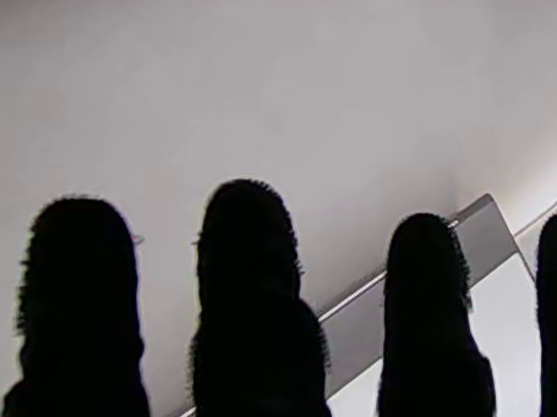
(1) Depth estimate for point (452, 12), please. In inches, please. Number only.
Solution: 18.8
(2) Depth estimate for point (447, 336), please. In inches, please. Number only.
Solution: 4.8
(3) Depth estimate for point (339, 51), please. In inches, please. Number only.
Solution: 18.0
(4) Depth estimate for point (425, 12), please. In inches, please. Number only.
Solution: 18.6
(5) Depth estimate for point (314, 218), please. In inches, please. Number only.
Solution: 18.2
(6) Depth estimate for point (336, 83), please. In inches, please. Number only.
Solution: 18.1
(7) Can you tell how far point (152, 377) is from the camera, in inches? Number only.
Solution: 17.6
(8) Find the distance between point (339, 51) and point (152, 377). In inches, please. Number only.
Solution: 9.7
